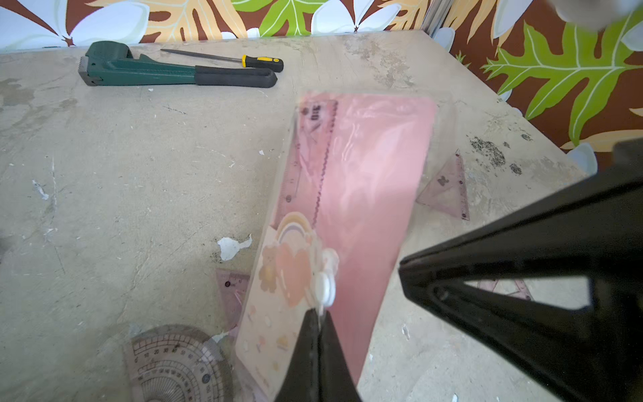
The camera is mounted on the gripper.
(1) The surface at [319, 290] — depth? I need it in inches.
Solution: Roughly 3.4 inches from the viewpoint.
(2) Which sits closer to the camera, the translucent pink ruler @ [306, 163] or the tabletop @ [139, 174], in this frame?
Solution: The translucent pink ruler is closest.
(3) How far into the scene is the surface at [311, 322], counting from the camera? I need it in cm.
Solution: Looks like 8.4 centimetres.
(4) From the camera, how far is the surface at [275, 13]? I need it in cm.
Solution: I'd say 41.4 centimetres.
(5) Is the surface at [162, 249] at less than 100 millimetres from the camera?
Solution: no
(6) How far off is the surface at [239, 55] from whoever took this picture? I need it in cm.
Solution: 35.6 centimetres or so.
